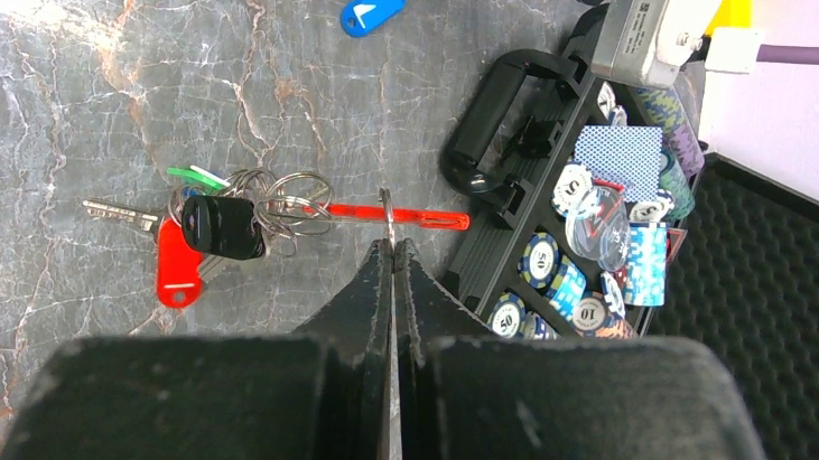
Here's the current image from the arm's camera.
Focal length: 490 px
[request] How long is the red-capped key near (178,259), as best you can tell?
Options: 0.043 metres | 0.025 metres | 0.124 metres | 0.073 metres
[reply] 0.043 metres
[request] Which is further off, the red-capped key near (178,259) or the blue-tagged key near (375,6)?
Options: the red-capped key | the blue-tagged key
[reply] the blue-tagged key
